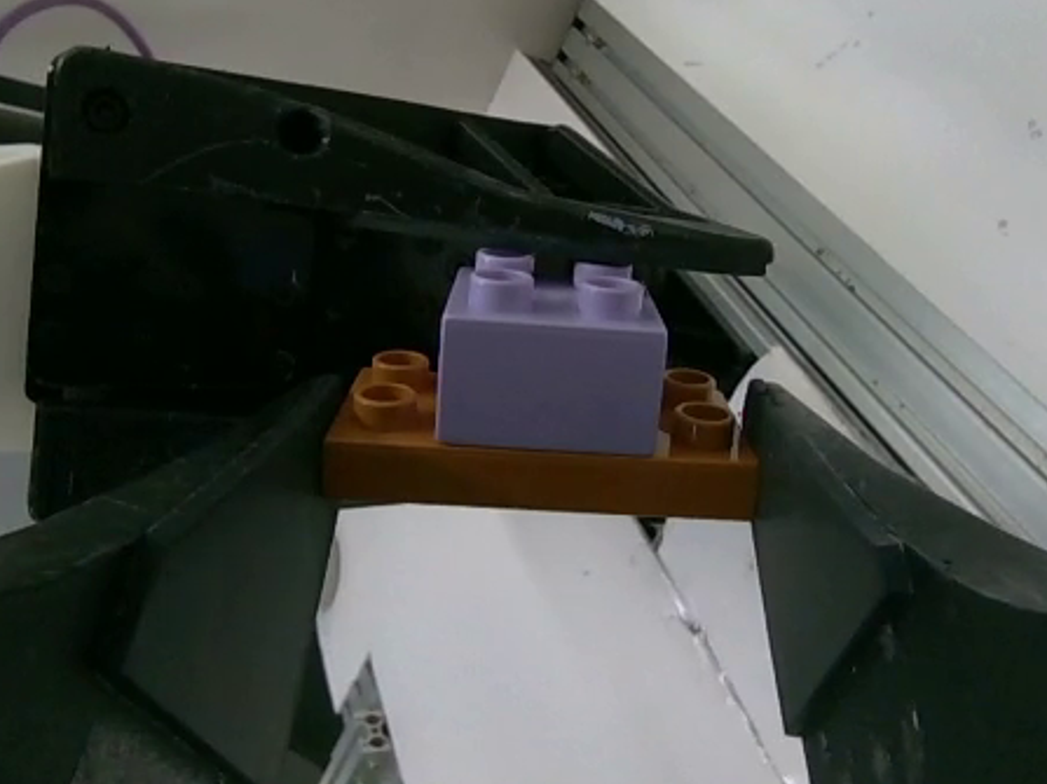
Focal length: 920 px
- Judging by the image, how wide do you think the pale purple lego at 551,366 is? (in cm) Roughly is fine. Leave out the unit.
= 3
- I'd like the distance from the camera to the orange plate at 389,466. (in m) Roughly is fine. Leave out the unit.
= 0.13
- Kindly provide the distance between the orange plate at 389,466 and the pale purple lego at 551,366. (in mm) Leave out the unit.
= 27
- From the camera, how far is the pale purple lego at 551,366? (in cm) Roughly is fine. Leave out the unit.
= 13
